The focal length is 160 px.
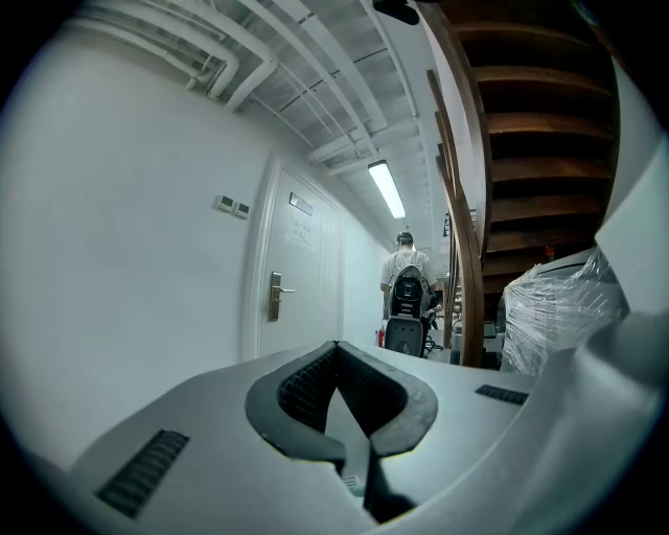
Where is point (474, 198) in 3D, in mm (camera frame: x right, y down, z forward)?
(1365, -685, 1198)

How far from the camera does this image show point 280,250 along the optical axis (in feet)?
4.11

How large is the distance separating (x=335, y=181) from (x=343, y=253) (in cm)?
107.9

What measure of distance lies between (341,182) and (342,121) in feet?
3.38

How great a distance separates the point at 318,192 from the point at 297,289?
3.806ft

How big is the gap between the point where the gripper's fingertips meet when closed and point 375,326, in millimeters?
3192

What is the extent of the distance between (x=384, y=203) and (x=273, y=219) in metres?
2.38

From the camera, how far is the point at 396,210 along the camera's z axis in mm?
2417

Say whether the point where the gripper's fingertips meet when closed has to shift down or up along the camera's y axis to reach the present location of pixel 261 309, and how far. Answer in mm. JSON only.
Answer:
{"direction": "down", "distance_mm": 254}

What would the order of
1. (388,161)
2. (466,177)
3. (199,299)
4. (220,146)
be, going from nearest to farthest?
(199,299) < (220,146) < (466,177) < (388,161)

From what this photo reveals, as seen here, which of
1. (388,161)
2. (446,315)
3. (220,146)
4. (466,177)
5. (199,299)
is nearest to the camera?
(199,299)

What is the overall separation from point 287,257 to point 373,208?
2417 millimetres

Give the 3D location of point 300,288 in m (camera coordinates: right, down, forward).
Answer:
(-0.322, 0.199, 1.405)

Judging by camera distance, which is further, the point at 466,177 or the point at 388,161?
the point at 388,161

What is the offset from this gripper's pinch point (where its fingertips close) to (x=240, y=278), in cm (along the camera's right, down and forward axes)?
(-64.0, 2.3, 84.9)

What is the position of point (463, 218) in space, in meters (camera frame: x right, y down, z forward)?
(1.197, -0.453, 1.217)

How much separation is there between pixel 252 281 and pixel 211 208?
0.55 meters

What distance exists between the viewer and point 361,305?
2469mm

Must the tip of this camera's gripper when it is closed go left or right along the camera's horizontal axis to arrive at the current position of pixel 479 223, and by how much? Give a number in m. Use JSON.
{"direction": "right", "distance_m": 1.176}

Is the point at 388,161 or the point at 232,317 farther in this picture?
the point at 388,161

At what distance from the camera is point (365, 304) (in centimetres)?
260.5

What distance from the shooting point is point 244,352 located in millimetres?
891

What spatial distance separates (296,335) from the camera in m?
1.30

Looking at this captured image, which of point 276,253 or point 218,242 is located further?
point 276,253

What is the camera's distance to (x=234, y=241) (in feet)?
3.07

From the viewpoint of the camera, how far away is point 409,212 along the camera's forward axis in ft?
10.25

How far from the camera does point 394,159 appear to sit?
184.1cm
